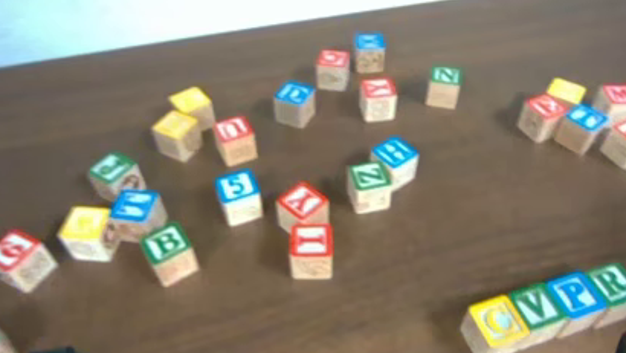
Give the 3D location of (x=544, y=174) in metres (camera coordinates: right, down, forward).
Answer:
(0.214, -0.001, 0.449)

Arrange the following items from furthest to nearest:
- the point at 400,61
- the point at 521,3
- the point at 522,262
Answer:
the point at 521,3
the point at 400,61
the point at 522,262

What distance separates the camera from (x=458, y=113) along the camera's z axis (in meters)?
0.511

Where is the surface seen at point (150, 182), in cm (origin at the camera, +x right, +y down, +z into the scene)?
(-14.7, 0.6, 45.7)

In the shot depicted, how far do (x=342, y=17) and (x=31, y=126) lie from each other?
38.4 centimetres

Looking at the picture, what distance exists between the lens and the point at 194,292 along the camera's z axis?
37.6cm

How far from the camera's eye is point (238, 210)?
406mm

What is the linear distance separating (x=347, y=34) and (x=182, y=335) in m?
0.417

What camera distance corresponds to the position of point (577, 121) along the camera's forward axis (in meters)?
0.451

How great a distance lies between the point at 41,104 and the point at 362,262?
38.8 centimetres

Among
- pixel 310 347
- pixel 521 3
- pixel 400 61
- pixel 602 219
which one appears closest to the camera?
pixel 310 347

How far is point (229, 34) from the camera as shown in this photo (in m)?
0.627

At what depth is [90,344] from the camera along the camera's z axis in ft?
1.149

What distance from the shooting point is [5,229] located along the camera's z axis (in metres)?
0.424

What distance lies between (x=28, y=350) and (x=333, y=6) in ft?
1.657

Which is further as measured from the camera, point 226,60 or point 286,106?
point 226,60

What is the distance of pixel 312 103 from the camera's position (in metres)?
0.501

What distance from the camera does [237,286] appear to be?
0.379 metres

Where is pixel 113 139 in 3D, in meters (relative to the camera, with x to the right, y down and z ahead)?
(-0.196, -0.036, 0.499)

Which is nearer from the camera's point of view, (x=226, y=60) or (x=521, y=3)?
(x=226, y=60)

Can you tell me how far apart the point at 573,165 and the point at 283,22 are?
388 mm

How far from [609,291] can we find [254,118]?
1.155ft

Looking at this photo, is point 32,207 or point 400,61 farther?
point 400,61
